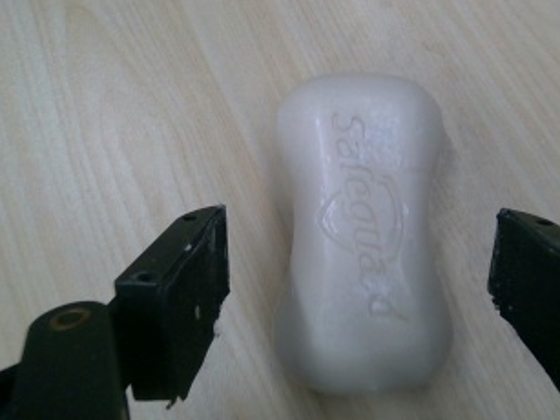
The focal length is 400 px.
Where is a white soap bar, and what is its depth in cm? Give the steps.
Pixel: (362, 322)
Edges: (362, 75), (362, 391)
Apparent size = 391 - 75 = 316 px
True size ≈ 9.0 cm
Distance from the camera = focal length * true size / apparent size = 400 * 9.0 / 316 = 11.4 cm
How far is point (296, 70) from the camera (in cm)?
14.5
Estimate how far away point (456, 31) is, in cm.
14.9
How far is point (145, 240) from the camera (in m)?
0.13
